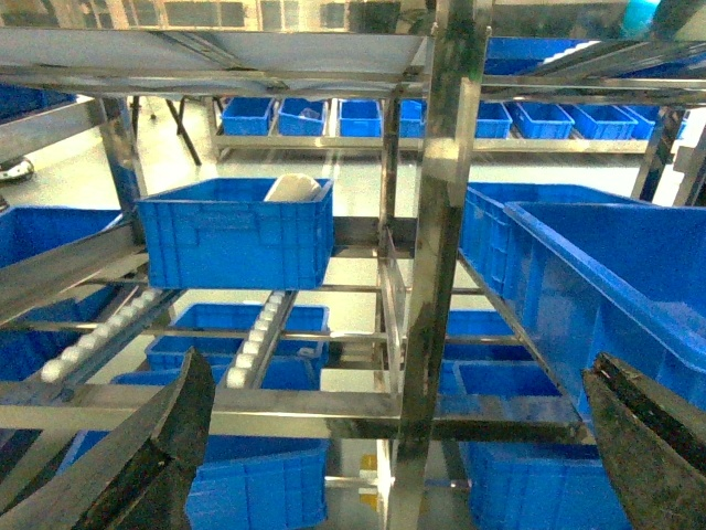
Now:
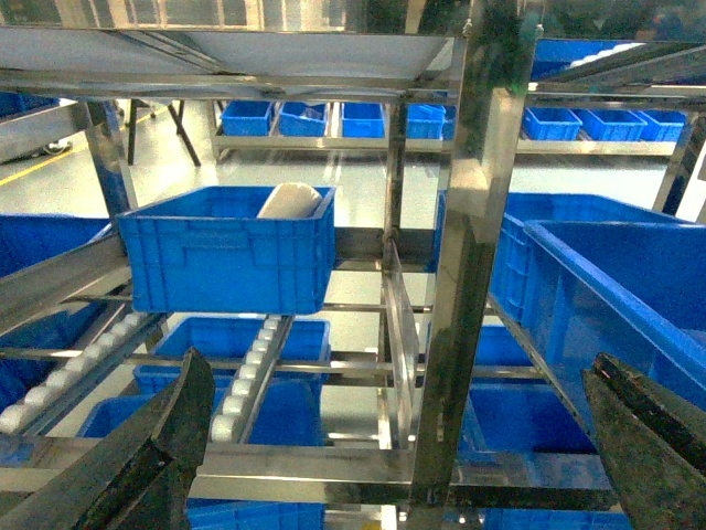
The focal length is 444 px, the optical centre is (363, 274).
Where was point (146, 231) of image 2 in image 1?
[161, 213]
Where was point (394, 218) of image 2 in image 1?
[388, 208]
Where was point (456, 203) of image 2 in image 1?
[431, 168]
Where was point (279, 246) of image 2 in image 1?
[283, 227]
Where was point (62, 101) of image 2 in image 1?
[79, 97]
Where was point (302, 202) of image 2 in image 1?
[303, 190]
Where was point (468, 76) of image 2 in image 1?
[440, 68]
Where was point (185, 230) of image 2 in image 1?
[198, 212]
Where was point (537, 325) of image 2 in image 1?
[517, 297]
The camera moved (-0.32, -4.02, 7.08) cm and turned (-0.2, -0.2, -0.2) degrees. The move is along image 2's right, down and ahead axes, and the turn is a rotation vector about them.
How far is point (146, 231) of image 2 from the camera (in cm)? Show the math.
Same point in image 1: (161, 213)
Lens distortion: small
With the camera's turn undone = (161, 213) rotated by (0.2, 0.2, 0.2) degrees = (163, 211)
Disparity in y = 211 - 231 = -20 px
Pixels from centre = 211 - 274 = -63 px
Depth = (focal length × move down - pixels from centre × move ahead) / disparity = (444 × (-4.02) - (-63) × 7.08) / (-20) = (-1784.88 - (-446.04)) / (-20) = -1338.84 / (-20) = 66.9 cm
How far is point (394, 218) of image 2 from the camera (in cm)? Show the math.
Same point in image 1: (388, 208)
Lens distortion: small
With the camera's turn undone = (388, 208) rotated by (0.2, 0.2, 0.2) degrees = (390, 206)
Disparity in y = 206 - 218 = -12 px
Pixels from centre = 206 - 274 = -68 px
Depth = (focal length × move down - pixels from centre × move ahead) / disparity = (444 × (-4.02) - (-68) × 7.08) / (-12) = (-1784.88 - (-481.44)) / (-12) = -1303.44 / (-12) = 108.6 cm
